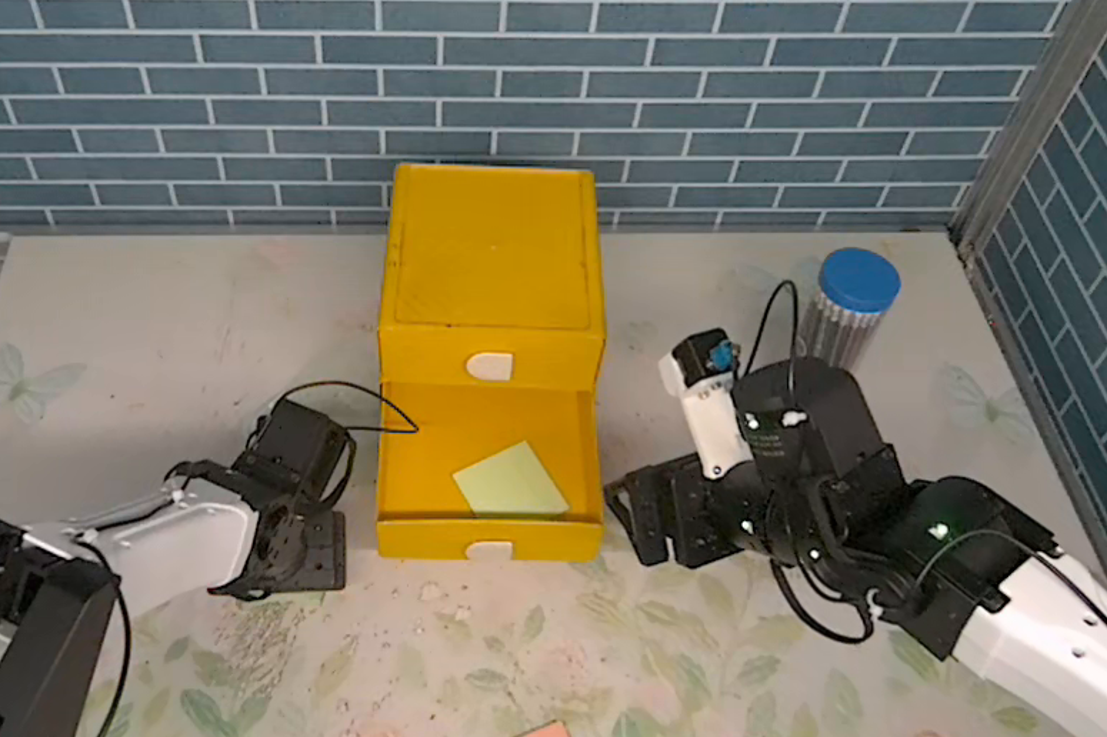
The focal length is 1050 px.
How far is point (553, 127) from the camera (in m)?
1.159
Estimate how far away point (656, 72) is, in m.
1.099
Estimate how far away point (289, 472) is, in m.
0.768
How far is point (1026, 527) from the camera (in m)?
0.531
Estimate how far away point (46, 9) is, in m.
1.050
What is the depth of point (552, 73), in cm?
110.7
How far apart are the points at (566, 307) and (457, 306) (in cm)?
9.1
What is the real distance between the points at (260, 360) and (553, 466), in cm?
35.5
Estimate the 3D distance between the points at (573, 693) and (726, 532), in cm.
29.2
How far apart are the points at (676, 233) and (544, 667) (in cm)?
57.6
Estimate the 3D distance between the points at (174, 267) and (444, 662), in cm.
56.5
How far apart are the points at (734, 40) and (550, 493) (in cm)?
50.8
